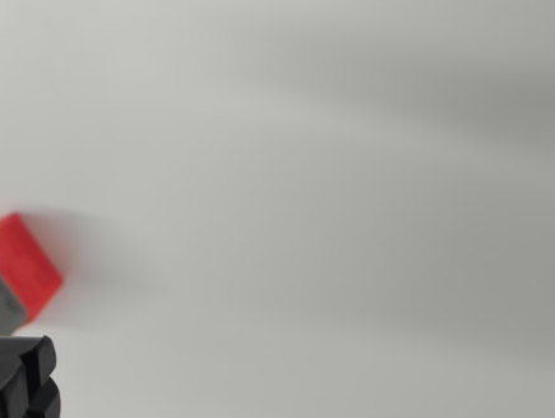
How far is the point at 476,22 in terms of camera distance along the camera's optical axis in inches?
14.31

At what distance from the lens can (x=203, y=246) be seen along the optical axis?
1.350 feet

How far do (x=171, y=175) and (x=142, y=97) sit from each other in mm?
49

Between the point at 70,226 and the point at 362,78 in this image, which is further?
the point at 70,226

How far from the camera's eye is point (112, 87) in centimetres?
38.4

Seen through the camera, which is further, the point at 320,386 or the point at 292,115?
the point at 320,386

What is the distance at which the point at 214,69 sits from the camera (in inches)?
14.90

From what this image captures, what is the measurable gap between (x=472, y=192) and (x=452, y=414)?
158 mm

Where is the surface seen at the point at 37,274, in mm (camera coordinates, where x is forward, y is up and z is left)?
(399, -38, 142)

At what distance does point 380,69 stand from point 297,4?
0.199 feet

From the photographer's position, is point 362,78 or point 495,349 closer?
point 362,78

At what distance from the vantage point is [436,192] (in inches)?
15.54

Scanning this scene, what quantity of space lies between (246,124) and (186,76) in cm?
4.4

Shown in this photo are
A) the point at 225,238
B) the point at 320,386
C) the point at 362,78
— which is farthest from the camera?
the point at 320,386

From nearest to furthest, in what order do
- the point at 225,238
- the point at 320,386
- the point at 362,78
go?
1. the point at 362,78
2. the point at 225,238
3. the point at 320,386

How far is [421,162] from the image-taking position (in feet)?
1.28

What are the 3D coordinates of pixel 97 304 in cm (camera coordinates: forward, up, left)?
(42.6, -6.1, 11.4)

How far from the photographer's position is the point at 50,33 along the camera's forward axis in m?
0.38

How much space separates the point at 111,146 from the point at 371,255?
0.17 meters

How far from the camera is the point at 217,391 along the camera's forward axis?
0.44 metres

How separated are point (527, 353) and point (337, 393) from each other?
0.426ft

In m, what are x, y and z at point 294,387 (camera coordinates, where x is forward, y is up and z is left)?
(0.440, -0.120, -0.011)

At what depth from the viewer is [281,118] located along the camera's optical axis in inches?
15.17
